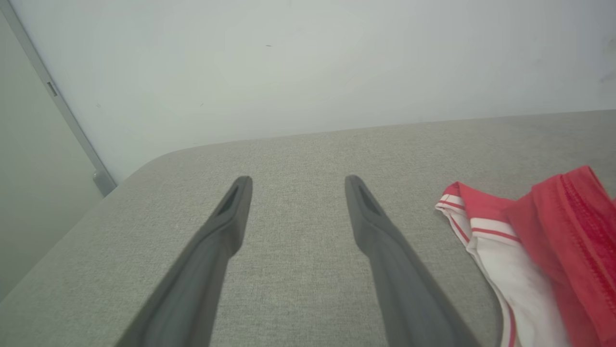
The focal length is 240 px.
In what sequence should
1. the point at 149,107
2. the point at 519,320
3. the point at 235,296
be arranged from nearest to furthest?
the point at 519,320, the point at 235,296, the point at 149,107

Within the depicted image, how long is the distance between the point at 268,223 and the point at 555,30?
30.25 inches

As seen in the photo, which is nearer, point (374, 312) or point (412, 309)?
point (412, 309)

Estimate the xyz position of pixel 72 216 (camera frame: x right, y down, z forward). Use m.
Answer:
(-0.691, 0.151, 0.655)

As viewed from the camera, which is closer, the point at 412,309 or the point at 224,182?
the point at 412,309

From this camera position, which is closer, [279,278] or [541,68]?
[279,278]

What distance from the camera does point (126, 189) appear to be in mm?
390

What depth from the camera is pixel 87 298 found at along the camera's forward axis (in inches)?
8.50

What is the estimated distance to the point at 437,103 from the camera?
60.7cm

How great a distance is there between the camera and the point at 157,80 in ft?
1.997

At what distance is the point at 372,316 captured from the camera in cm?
17.6

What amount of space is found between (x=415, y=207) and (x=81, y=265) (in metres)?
0.384

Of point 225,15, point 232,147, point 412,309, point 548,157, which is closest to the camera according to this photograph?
point 412,309

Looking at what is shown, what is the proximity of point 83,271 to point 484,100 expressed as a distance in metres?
0.838

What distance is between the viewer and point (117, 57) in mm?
581

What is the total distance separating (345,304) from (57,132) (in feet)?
2.889

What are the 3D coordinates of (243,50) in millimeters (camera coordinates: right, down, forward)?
(-155, -275, 563)

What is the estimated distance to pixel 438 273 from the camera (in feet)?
0.639

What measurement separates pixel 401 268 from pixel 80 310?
0.300 meters

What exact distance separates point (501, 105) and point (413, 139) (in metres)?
0.406

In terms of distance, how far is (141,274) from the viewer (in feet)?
0.754

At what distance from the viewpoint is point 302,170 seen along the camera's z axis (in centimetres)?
34.7

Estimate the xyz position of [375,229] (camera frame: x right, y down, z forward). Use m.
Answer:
(0.021, 0.021, 0.075)
